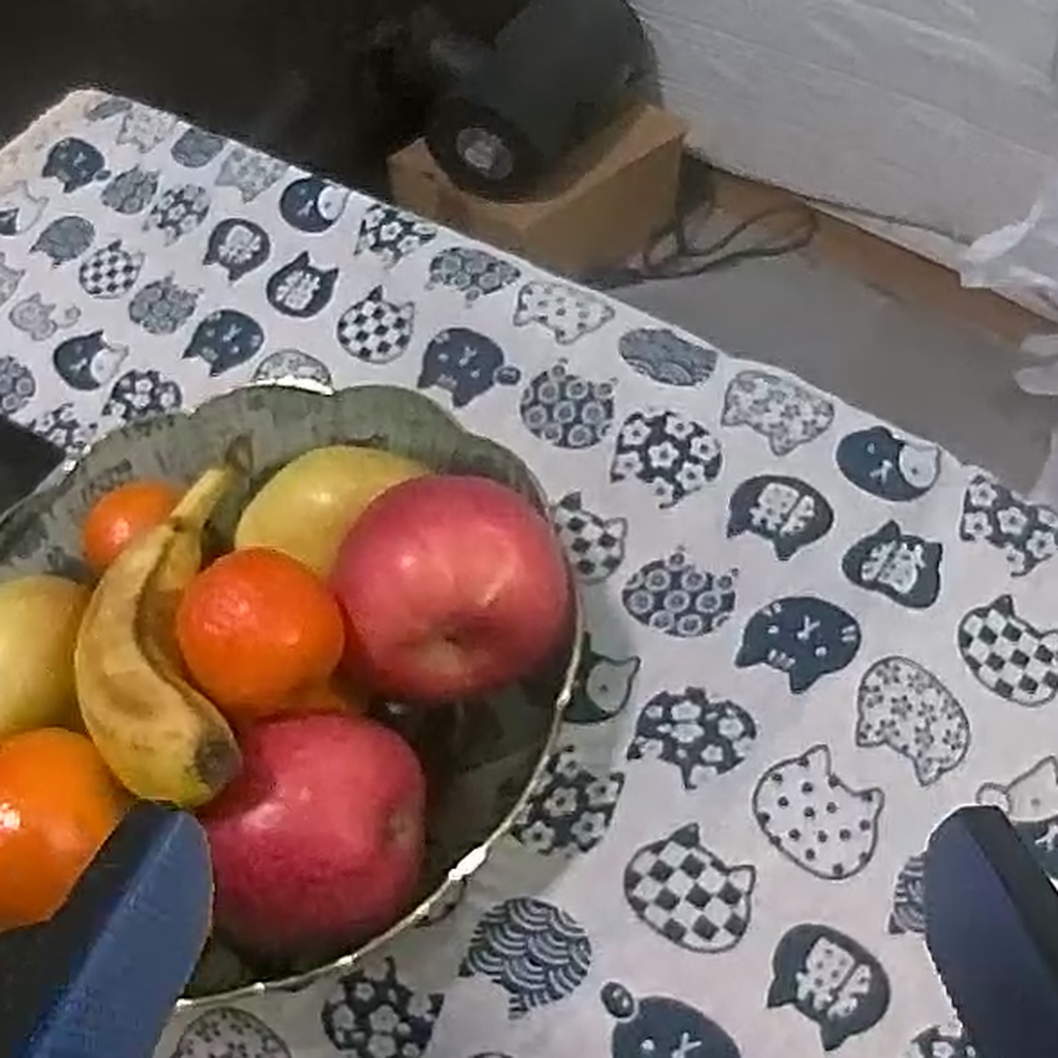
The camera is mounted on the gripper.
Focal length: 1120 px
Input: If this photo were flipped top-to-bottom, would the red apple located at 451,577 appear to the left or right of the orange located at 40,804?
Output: right
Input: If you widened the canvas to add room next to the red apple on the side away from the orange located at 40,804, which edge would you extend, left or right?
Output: right
